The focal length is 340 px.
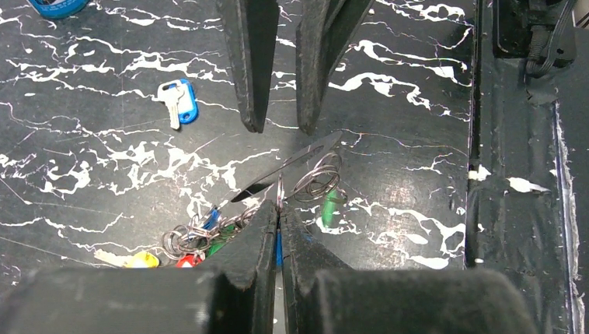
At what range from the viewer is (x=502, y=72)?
322 millimetres

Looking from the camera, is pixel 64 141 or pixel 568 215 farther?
pixel 64 141

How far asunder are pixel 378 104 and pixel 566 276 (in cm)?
19.1

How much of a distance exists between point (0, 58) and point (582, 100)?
56.6cm

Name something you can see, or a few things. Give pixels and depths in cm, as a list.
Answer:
- black strip [521, 173]: 28.0 cm

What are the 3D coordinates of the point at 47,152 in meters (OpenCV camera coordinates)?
(-0.222, -0.013, 0.292)

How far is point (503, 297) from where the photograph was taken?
1.27 inches

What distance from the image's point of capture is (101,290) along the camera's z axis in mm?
31

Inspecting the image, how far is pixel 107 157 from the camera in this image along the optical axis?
289 mm

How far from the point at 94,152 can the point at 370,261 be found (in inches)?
9.91

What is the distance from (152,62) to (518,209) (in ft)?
1.158

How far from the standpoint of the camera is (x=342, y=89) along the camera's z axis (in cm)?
31.3

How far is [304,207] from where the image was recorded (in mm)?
269

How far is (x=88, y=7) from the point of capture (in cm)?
36.6

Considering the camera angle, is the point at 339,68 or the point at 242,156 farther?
the point at 339,68

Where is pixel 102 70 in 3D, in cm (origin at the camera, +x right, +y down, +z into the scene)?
(-19.3, -9.7, 32.9)

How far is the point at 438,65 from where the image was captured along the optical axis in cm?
32.3

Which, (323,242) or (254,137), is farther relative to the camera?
(254,137)
